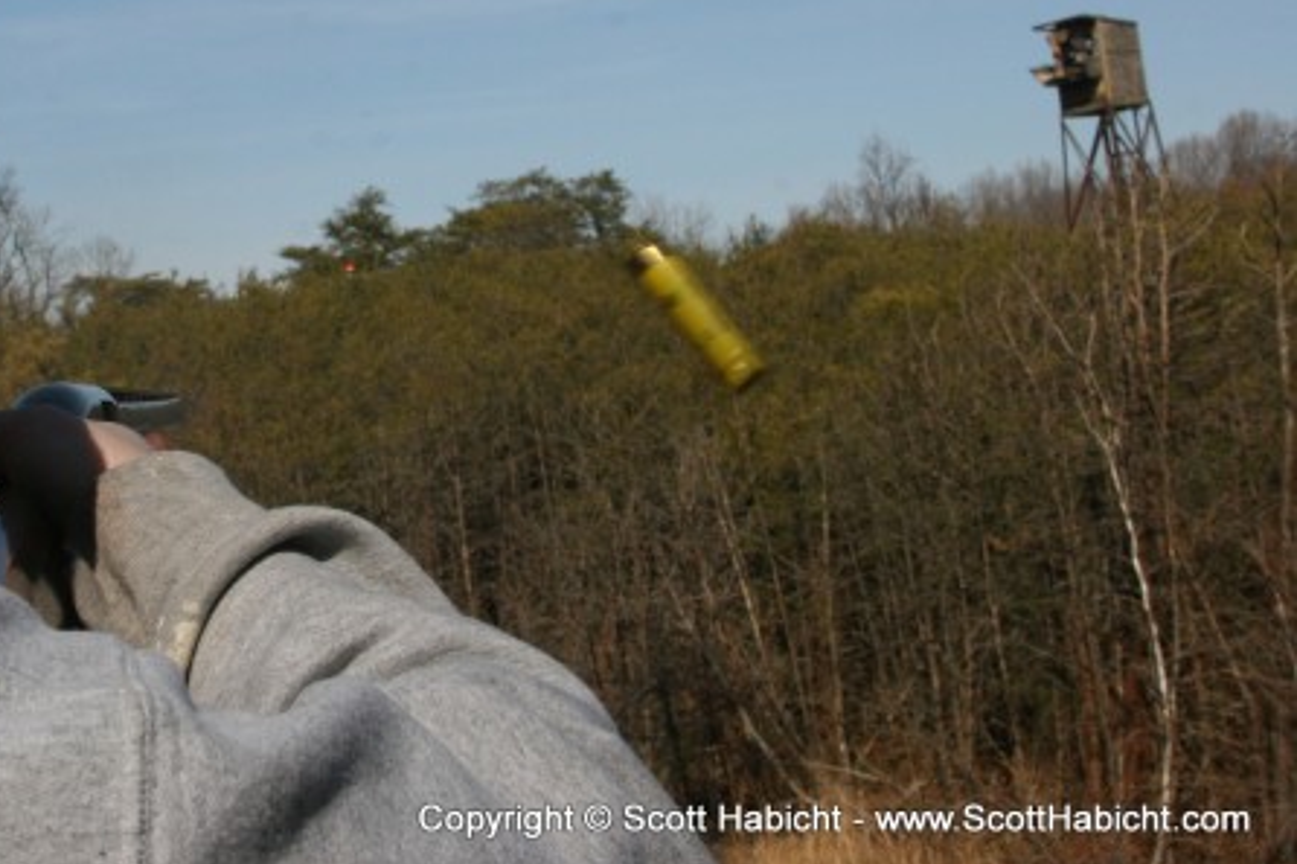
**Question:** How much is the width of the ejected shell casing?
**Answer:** Around 0.018m across.

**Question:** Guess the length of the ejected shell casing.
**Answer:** Around 0.069m long.

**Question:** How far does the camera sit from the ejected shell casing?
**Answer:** That's 1.187m.

